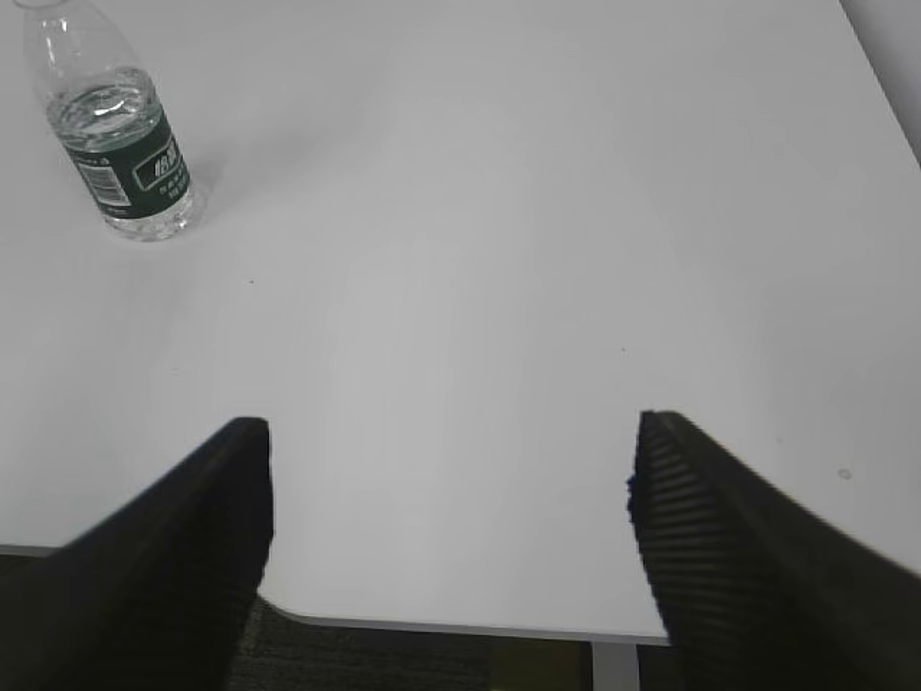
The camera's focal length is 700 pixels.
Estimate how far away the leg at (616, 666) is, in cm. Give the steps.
Actual size ≈ 2.3 cm
Edge pixels: (593, 666), (638, 666)
Size in pixels = 638 − 593 = 45 px
Distance = focal length × actual size ÷ size in pixels = 700 × 2.3 ÷ 45 = 35.8 cm
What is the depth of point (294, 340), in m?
0.41
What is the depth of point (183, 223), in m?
0.45
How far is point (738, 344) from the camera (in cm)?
41.4
